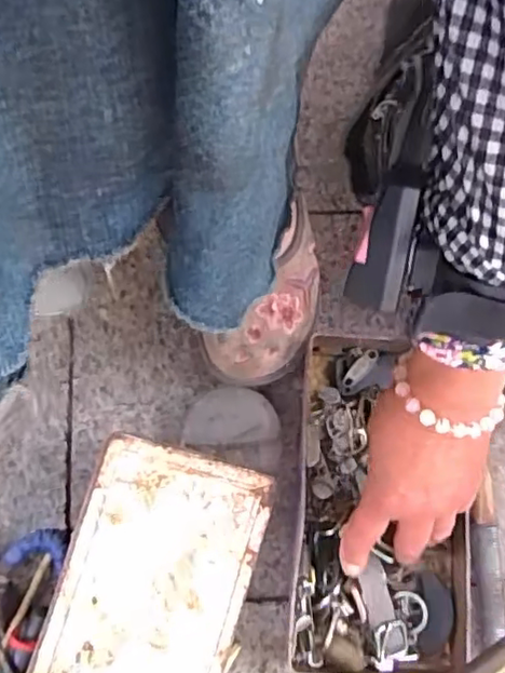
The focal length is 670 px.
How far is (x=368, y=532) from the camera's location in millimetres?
395

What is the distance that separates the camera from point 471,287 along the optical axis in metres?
0.288

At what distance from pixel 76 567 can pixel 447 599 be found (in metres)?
0.246

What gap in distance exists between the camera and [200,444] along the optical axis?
462 millimetres

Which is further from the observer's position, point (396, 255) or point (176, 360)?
point (176, 360)

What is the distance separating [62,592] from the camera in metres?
0.407

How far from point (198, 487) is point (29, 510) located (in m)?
0.130

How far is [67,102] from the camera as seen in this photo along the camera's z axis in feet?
0.550

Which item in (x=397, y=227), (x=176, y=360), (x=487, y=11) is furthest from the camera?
(x=176, y=360)

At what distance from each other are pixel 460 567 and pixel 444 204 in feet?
0.914

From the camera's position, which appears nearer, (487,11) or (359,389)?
(487,11)

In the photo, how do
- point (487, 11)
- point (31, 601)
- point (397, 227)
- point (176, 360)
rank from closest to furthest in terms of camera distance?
point (487, 11)
point (397, 227)
point (31, 601)
point (176, 360)

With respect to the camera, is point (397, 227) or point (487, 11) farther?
point (397, 227)

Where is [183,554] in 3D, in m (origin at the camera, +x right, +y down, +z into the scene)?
(-0.043, 0.143, 0.435)

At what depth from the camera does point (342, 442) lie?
0.472m

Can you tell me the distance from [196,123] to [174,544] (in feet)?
1.065

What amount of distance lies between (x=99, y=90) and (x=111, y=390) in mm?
359

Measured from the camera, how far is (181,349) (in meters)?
0.512

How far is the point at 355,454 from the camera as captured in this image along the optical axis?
1.549 feet

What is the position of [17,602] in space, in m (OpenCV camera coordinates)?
(-0.156, 0.179, 0.456)

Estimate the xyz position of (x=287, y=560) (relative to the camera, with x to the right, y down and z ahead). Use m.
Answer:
(0.026, 0.160, 0.469)

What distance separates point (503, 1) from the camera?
8.26 inches

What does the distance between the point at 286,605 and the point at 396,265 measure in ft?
0.870
